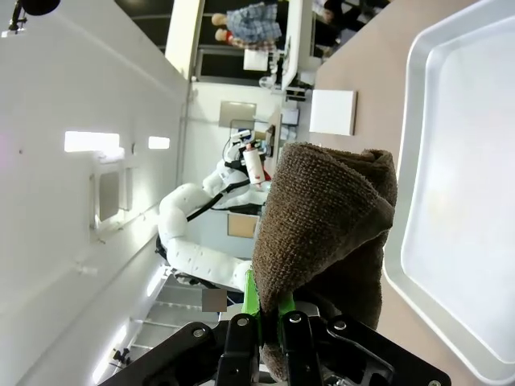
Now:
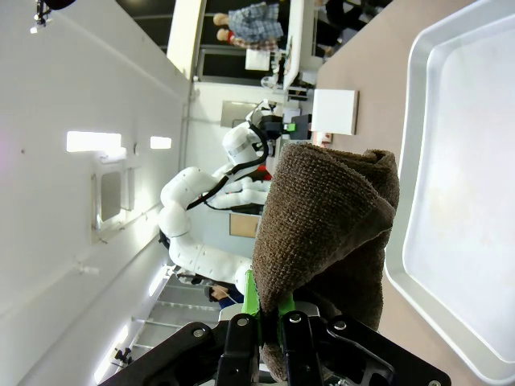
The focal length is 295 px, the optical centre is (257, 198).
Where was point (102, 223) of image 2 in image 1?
[100, 223]
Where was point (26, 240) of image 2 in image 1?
[24, 240]
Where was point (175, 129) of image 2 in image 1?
[174, 130]
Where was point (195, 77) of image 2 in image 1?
[194, 77]
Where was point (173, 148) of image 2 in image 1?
[171, 148]
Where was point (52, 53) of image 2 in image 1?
[51, 53]
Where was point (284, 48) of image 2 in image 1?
[282, 48]
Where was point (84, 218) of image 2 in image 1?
[82, 218]
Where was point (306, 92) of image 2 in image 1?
[304, 93]
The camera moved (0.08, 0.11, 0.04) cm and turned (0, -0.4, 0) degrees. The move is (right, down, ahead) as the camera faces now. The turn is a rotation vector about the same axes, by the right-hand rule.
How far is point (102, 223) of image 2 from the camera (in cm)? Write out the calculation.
In image 1: (100, 223)
Lens distortion: too large to triangulate
Estimated depth ~ 294.9 cm
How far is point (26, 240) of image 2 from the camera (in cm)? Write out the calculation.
In image 1: (24, 240)
Lens distortion: too large to triangulate
Estimated depth ~ 168.0 cm
